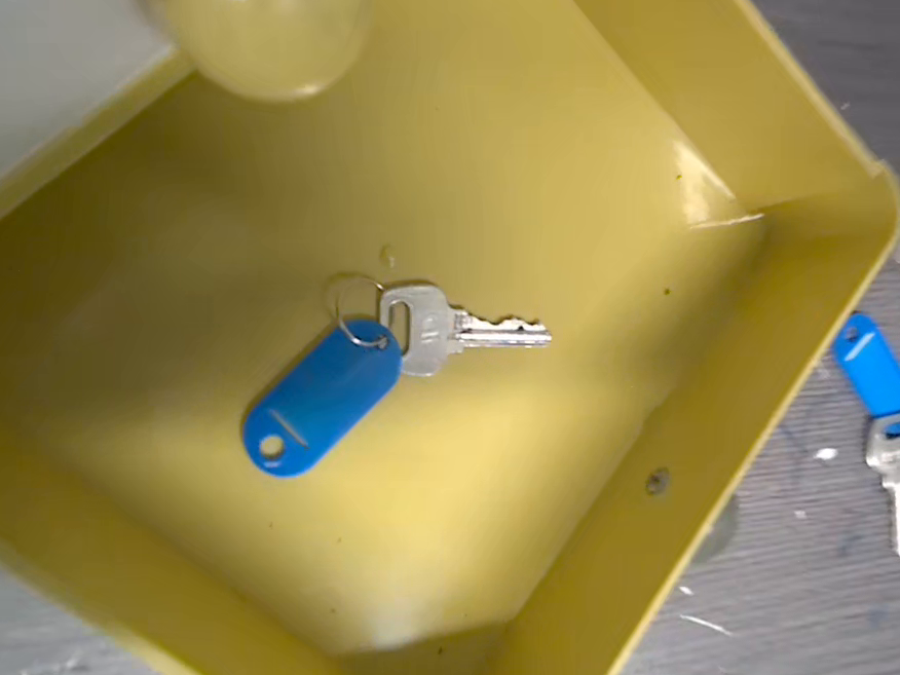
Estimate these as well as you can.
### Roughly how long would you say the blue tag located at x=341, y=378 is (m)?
about 0.049m

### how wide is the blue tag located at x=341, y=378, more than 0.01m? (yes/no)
yes

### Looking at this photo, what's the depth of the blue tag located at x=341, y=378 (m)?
about 0.190m

